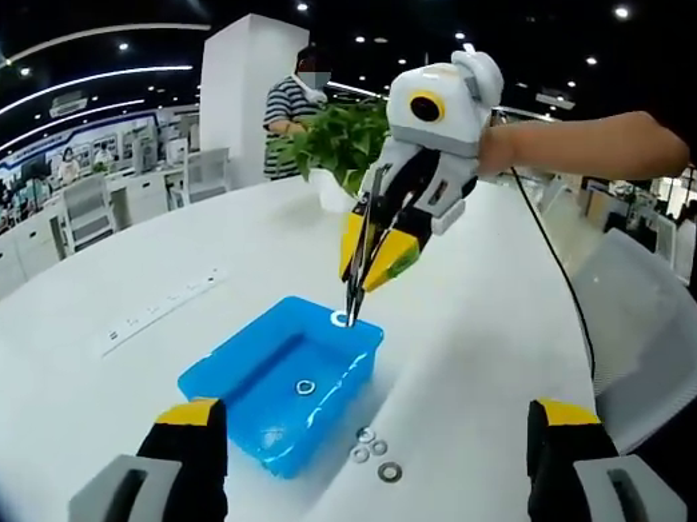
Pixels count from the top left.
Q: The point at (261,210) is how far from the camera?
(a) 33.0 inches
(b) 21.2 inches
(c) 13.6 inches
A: a
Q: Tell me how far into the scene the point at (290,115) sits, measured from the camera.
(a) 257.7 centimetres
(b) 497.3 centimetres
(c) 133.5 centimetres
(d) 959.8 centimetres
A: c
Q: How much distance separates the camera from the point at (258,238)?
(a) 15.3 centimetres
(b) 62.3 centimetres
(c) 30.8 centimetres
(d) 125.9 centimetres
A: b
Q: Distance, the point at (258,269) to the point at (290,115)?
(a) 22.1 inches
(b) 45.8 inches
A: b
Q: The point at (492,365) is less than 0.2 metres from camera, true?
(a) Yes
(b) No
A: b
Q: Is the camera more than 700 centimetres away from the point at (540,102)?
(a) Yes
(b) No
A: b
